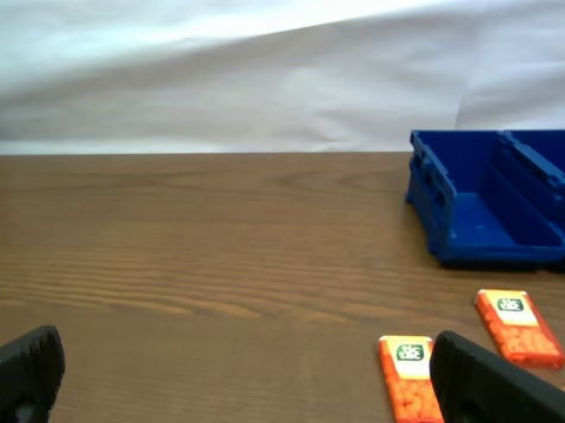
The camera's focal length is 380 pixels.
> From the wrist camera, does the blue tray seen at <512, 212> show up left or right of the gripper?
right
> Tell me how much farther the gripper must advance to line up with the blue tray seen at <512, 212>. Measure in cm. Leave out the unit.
29.6
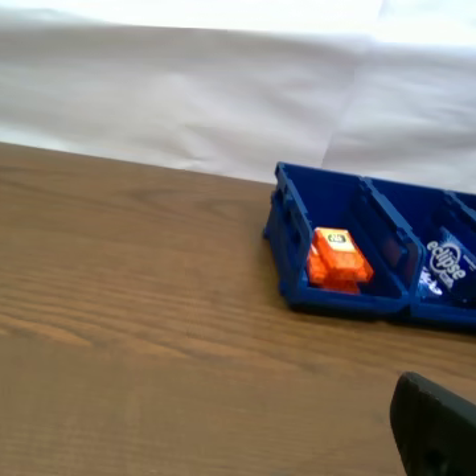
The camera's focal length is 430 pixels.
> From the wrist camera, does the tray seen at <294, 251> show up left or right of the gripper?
right
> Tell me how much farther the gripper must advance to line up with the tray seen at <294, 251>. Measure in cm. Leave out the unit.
28.2
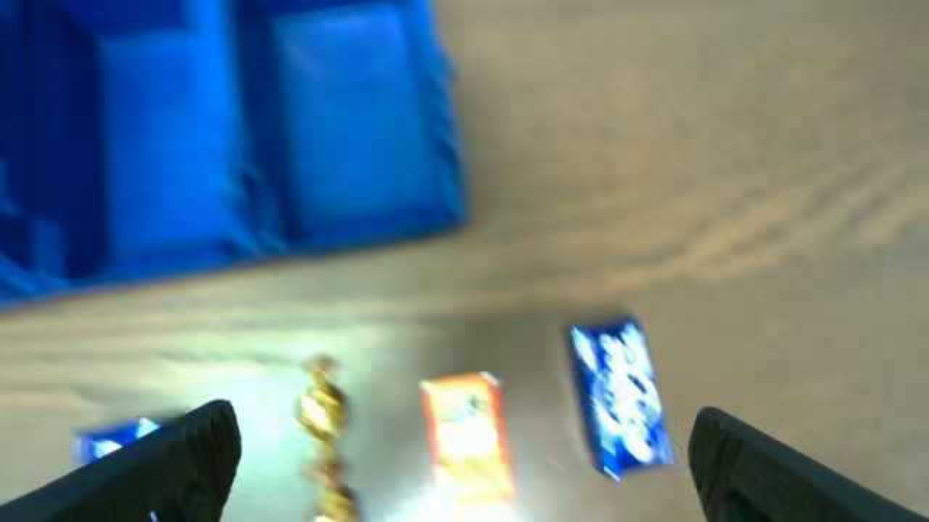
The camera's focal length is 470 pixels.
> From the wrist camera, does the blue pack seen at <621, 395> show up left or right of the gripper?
right
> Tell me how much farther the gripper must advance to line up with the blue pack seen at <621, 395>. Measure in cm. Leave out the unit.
12.4
